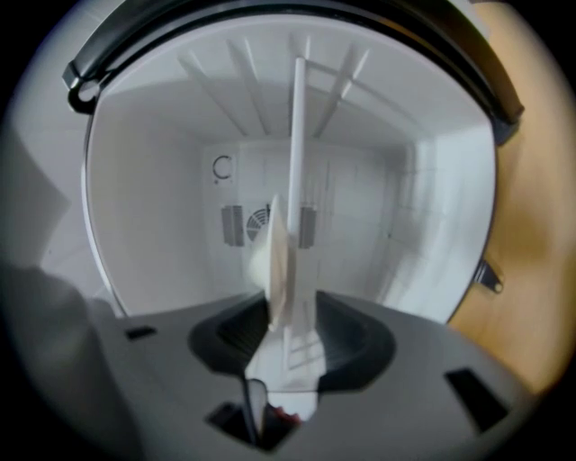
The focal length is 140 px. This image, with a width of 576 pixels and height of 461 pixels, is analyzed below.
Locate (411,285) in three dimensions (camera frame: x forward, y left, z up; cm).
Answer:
(17.0, -20.2, -9.6)

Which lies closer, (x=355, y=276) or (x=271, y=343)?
(x=271, y=343)

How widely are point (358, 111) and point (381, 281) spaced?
305 mm

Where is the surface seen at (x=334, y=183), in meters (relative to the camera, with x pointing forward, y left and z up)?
(0.245, -0.084, 0.085)

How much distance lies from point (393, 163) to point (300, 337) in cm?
37.1

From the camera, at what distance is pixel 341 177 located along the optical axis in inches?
9.53

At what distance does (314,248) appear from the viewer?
278mm

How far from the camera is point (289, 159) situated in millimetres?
232

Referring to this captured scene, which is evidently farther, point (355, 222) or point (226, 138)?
point (355, 222)

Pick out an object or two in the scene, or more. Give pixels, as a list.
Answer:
- plate [277,257]

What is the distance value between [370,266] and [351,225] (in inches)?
4.73

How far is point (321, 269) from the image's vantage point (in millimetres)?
292

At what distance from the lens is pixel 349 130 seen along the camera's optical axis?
0.16 metres

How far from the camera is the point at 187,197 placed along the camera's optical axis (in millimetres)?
201

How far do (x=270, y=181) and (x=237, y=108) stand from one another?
135 mm

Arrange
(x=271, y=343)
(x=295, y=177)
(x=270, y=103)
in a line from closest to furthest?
(x=295, y=177)
(x=270, y=103)
(x=271, y=343)

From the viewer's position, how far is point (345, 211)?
0.26 meters

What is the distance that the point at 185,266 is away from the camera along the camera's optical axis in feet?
0.65
